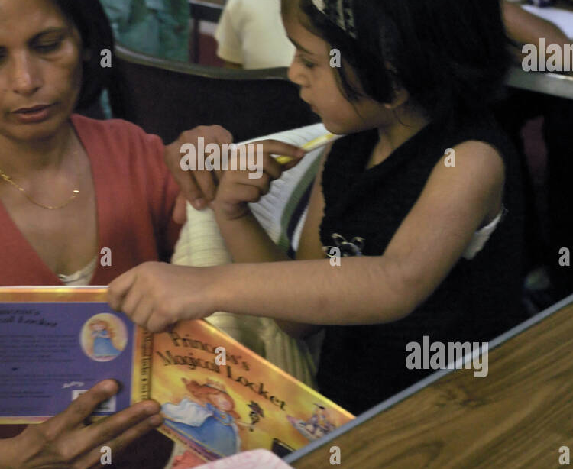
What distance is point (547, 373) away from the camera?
3.12ft

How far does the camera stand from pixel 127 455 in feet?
3.95

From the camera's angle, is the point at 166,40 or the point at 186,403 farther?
the point at 166,40

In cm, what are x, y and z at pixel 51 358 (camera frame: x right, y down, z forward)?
(-22, 11, 98)

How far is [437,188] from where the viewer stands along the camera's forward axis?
3.57ft

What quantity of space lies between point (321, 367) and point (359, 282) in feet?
1.00

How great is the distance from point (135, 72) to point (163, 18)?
61 cm

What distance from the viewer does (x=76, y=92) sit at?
126cm

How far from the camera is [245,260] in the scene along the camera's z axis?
1244 mm

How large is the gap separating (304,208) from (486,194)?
1.00ft

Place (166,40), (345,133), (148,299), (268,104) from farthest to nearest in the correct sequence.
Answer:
(166,40)
(268,104)
(345,133)
(148,299)

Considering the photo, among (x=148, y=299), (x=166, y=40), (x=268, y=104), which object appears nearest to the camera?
(x=148, y=299)

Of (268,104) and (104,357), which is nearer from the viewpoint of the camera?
(104,357)

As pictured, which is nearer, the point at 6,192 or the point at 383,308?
the point at 383,308

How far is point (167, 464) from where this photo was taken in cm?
118

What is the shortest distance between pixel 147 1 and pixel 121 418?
1391mm

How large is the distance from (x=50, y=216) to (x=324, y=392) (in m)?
0.39

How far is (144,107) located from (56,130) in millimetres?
552

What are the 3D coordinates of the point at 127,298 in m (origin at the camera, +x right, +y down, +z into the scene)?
(-0.14, 0.06, 0.94)

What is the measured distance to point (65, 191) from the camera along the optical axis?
130cm

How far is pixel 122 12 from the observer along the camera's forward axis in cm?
217

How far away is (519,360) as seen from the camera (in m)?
0.97

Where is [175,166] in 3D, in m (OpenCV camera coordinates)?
(-0.13, -0.08, 1.26)
